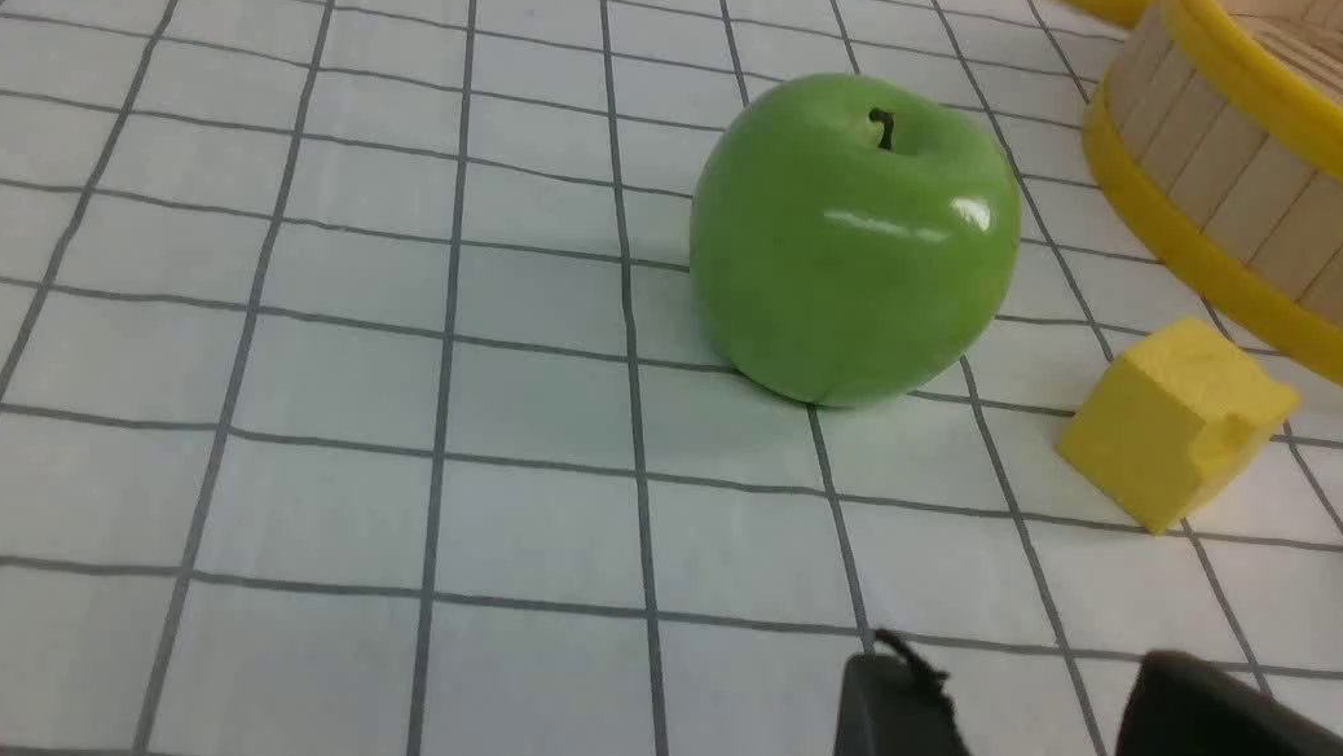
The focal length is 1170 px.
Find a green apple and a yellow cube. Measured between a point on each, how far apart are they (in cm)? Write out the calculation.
Green apple: pixel (853, 237), depth ≈ 26.3 cm
Yellow cube: pixel (1174, 418), depth ≈ 28.6 cm
Difference across the image ≈ 9.2 cm
Depth difference = 28.6 - 26.3 = 2.3 cm
Distance = √(difference across the image² + depth difference²) = √(9.2² + 2.3²) = 9.5 cm
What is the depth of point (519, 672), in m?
0.236
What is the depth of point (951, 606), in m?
0.271
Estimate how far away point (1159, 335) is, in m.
0.298
